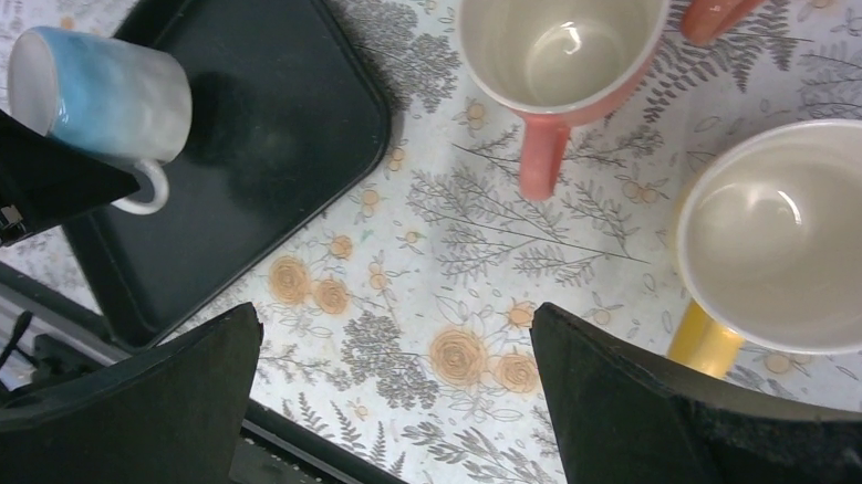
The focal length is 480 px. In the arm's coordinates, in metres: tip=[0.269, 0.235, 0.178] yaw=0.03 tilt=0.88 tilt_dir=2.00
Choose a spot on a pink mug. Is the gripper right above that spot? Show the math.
Pink mug: at (719, 14)
Where the gripper would land: (513, 261)
Error right in the picture ≈ 0.096 m
Error up in the picture ≈ 0.108 m
Picture right, in the arm's axes = (cos(yaw), sin(yaw)) = (cos(0.03), sin(0.03)) = (1.000, 0.030)
Picture up, in the arm's axes = (-sin(yaw), cos(yaw)) = (-0.030, 1.000)
Move = error right · picture right + error up · picture up = 0.096 · (1.000, 0.030) + 0.108 · (-0.030, 1.000) = (0.093, 0.111) m
New position = tip + move = (0.269, 0.235) + (0.093, 0.111) = (0.362, 0.346) m
Length of the move = √(0.093² + 0.111²) = 0.145 m
Lined up (within 0.02 m)? 0.145 ≥ 0.02, so no
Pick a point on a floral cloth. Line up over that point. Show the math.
Floral cloth: at (397, 294)
Where the gripper would land: (513, 261)
Error right in the picture ≈ -0.082 m
Error up in the picture ≈ -0.027 m
Picture right, in the arm's axes = (cos(yaw), sin(yaw)) = (cos(0.03), sin(0.03)) = (1.000, 0.030)
Picture up, in the arm's axes = (-sin(yaw), cos(yaw)) = (-0.030, 1.000)
Move = error right · picture right + error up · picture up = -0.082 · (1.000, 0.030) + (-0.027) · (-0.030, 1.000) = (-0.081, -0.029) m
New position = tip + move = (0.269, 0.235) + (-0.081, -0.029) = (0.188, 0.206) m
Length of the move = √((-0.081)² + (-0.029)²) = 0.086 m
Lined up already (within 0.02 m)? 0.086 ≥ 0.02, so no
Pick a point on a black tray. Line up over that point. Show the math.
Black tray: at (290, 130)
Where the gripper would land: (513, 261)
Error right in the picture ≈ -0.169 m
Error up in the picture ≈ 0.095 m
Picture right, in the arm's axes = (cos(yaw), sin(yaw)) = (cos(0.03), sin(0.03)) = (1.000, 0.030)
Picture up, in the arm's axes = (-sin(yaw), cos(yaw)) = (-0.030, 1.000)
Move = error right · picture right + error up · picture up = -0.169 · (1.000, 0.030) + 0.095 · (-0.030, 1.000) = (-0.172, 0.090) m
New position = tip + move = (0.269, 0.235) + (-0.172, 0.090) = (0.097, 0.325) m
Length of the move = √((-0.172)² + 0.090²) = 0.194 m
Lined up already (within 0.02 m)? 0.194 ≥ 0.02, so no
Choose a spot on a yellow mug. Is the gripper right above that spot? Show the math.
Yellow mug: at (766, 238)
Where the gripper would land: (513, 261)
Error right in the picture ≈ 0.133 m
Error up in the picture ≈ 0.017 m
Picture right, in the arm's axes = (cos(yaw), sin(yaw)) = (cos(0.03), sin(0.03)) = (1.000, 0.030)
Picture up, in the arm's axes = (-sin(yaw), cos(yaw)) = (-0.030, 1.000)
Move = error right · picture right + error up · picture up = 0.133 · (1.000, 0.030) + 0.017 · (-0.030, 1.000) = (0.132, 0.021) m
New position = tip + move = (0.269, 0.235) + (0.132, 0.021) = (0.401, 0.256) m
Length of the move = √(0.132² + 0.021²) = 0.134 m
Lined up (within 0.02 m)? 0.134 ≥ 0.02, so no
